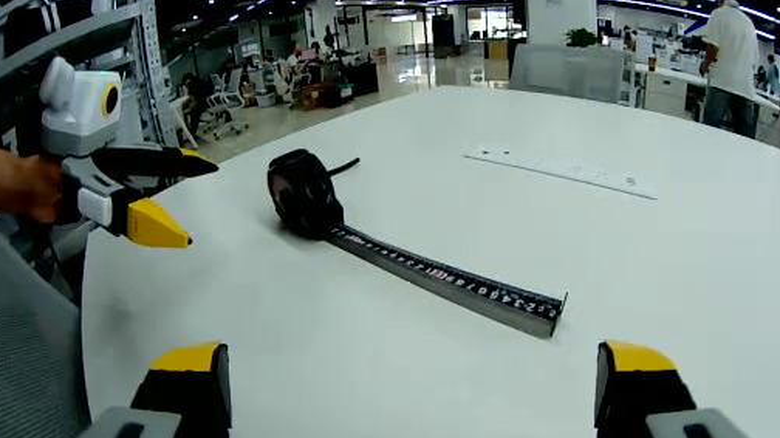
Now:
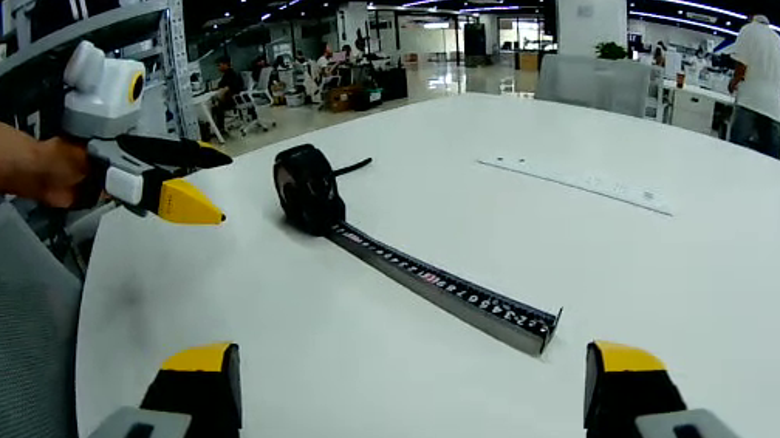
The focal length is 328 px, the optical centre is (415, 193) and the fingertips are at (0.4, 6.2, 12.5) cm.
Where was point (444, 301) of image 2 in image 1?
[452, 294]
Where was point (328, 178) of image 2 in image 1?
[325, 182]
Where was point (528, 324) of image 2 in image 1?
[537, 310]
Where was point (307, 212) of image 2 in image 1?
[305, 217]
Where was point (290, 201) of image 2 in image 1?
[286, 208]
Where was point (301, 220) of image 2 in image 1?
[298, 225]
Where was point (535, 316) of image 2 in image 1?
[542, 302]
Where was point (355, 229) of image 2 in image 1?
[356, 231]
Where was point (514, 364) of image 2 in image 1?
[522, 350]
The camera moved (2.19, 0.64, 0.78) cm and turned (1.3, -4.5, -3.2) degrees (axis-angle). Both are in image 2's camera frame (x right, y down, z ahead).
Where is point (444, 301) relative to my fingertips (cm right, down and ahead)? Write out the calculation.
In image 1: (452, 294)
Lens distortion: small
With the camera's turn undone = (452, 294) rotated by (-1.3, 4.5, 3.2) degrees = (473, 306)
Shift in x = 473 - 444 = 29 px
Pixels from centre = 473 - 415 = 58 px
Depth = (focal length · move right - pixels from centre · move ahead) / shift = (328 · 2.19 - 58 · 0.78) / 29 = (718.32 - 45.24) / 29 = 673.08 / 29 = 23.2 cm
Right of the camera ≈ 2.1 cm
Down from the camera ≈ 8.0 cm
Offset = (right, down, depth) - fingertips = (2.1, 8.0, 23.2) - (0.4, 6.2, 12.5) = (1.7, 1.8, 10.7) cm
Between the fingers? no
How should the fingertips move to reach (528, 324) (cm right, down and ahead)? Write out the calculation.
In image 1: (537, 310)
Lens distortion: noticeable, but triangulation still works here
With the camera's turn undone = (537, 310) rotated by (-1.3, 4.5, 3.2) degrees = (561, 330)
Shift in x = 561 - 528 = 33 px
Pixels from centre = 561 - 415 = 146 px
Depth = (focal length · move right - pixels from centre · move ahead) / shift = (328 · 2.19 - 146 · 0.78) / 33 = (718.32 - 113.88) / 33 = 604.44 / 33 = 18.3 cm
Right of the camera ≈ 7.0 cm
Down from the camera ≈ 8.1 cm
Offset = (right, down, depth) - fingertips = (7.0, 8.1, 18.3) - (0.4, 6.2, 12.5) = (6.6, 1.9, 5.8) cm
Between the fingers? no
